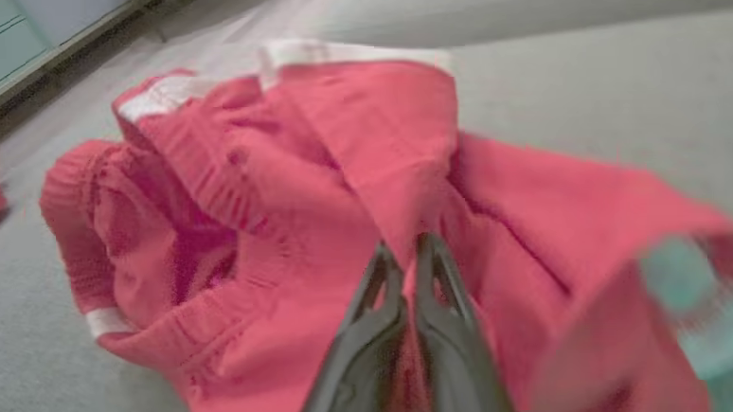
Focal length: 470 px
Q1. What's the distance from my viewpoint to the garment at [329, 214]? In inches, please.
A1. ~4.9 inches

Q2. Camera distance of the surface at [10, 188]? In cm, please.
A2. ~42.4 centimetres

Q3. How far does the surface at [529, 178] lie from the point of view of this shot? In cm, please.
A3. ~12.0 centimetres

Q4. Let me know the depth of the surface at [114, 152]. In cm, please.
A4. ~17.0 centimetres

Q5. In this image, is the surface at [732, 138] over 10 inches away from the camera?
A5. no

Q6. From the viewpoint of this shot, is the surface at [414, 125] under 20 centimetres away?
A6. yes

